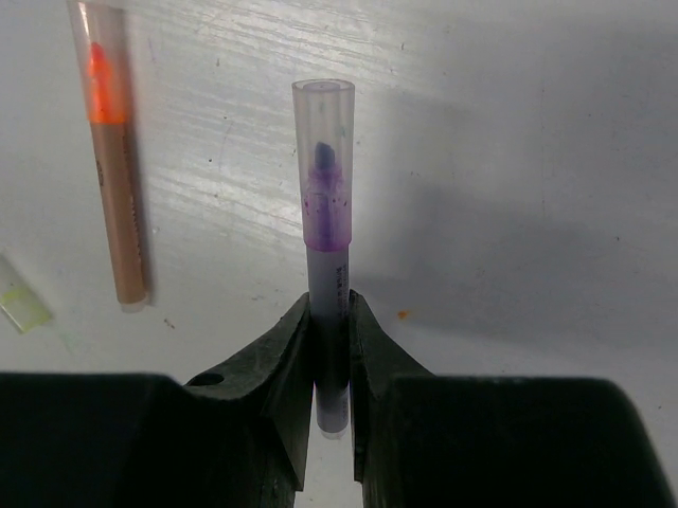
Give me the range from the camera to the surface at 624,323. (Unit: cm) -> 14.6
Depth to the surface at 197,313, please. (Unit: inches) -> 7.2
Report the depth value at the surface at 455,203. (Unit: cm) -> 14.2
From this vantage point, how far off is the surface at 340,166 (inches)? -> 3.8
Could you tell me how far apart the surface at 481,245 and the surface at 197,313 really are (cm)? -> 12.2
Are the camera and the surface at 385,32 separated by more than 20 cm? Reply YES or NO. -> NO
